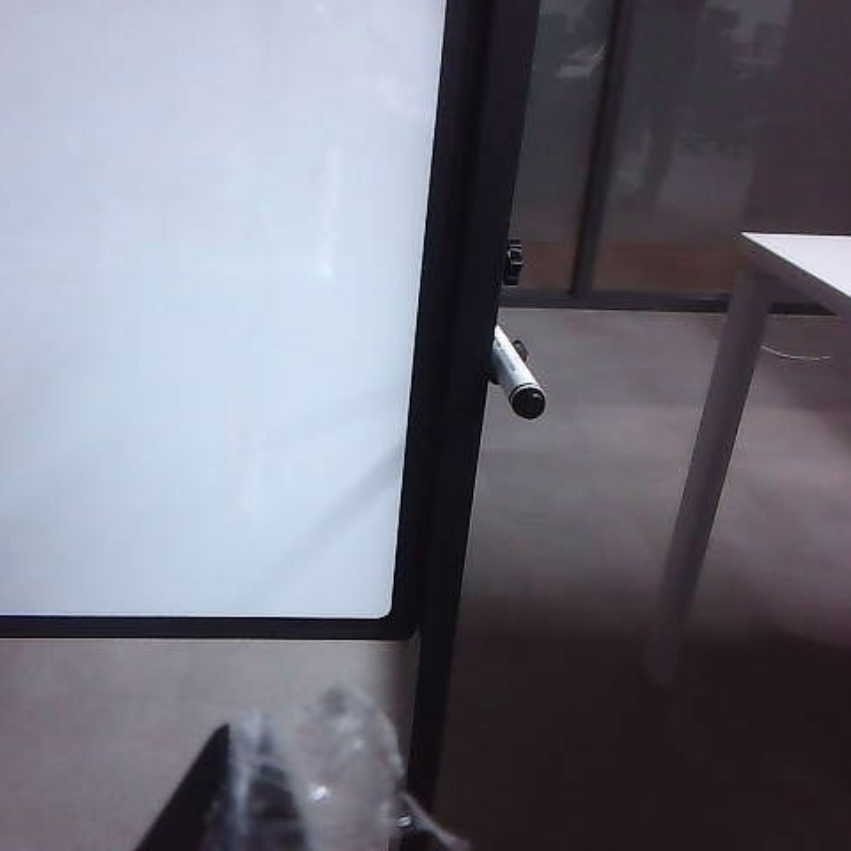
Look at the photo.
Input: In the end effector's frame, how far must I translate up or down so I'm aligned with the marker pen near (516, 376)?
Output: 10.9 centimetres down
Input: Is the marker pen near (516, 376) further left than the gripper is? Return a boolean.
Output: false
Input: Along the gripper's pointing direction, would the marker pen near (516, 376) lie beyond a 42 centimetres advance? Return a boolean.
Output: false
